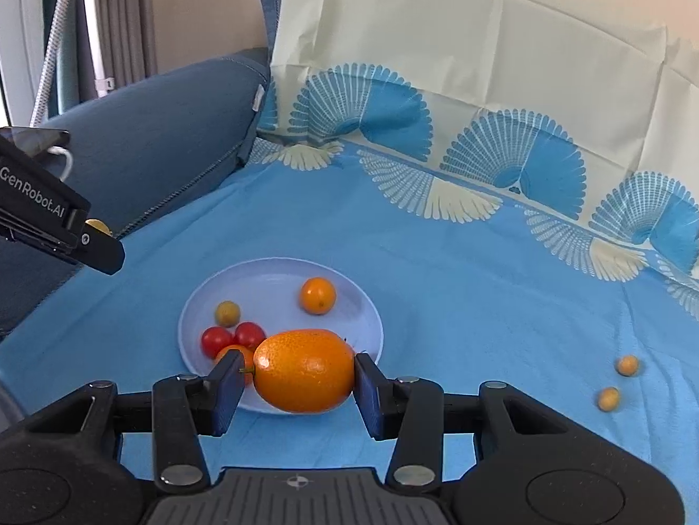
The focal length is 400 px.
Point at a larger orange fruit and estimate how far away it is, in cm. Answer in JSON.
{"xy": [303, 371], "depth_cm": 12.0}
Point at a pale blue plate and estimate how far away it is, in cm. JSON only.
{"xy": [356, 305], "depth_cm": 40.9}
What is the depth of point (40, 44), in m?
0.744
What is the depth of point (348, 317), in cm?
40.3
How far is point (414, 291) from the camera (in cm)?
44.4
